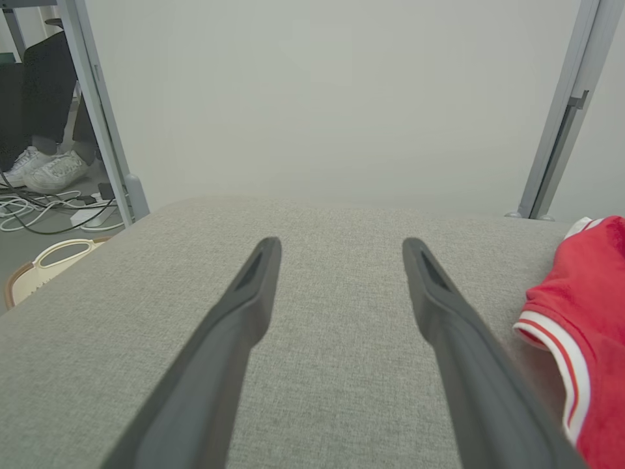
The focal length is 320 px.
Please tell me the depth of the surface at 519,28 as seen from the camera. A rough figure will do. Write numbers in words.
Nineteen inches
Please tell me the depth of the surface at 83,369 as seen from the camera. A rough figure will do. Write numbers in words.
Nine inches
Please tell me the depth of the surface at 495,269 as seen from the camera. A rough figure will do. Write numbers in words.
Eleven inches
Please tell me the depth of the surface at 125,382 as seen from the camera. A rough figure will do. Write numbers in words.
Nine inches
